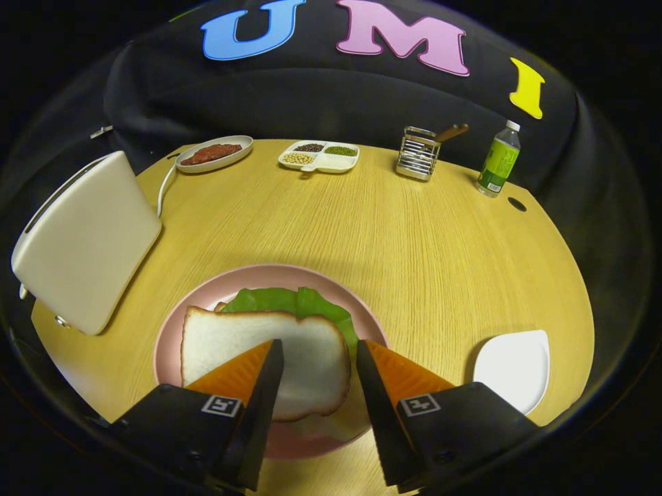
Between the metal utensil rack seen at (418, 153) and the pink plate seen at (201, 303), which is at greater depth?
the metal utensil rack
what is distance of the green-labelled bottle seen at (499, 160) to the camera
about 328 mm
What is the depth value of pixel (498, 251)?
about 278 mm
So how far away from us is pixel (405, 166) in this picture?
about 391 mm
distance camera pixel (422, 403)
about 63 mm
Out of pixel (214, 180) and pixel (283, 274), which one is the farther away?
pixel (214, 180)
Find the distance between pixel (235, 209) and the camera.
about 316 mm
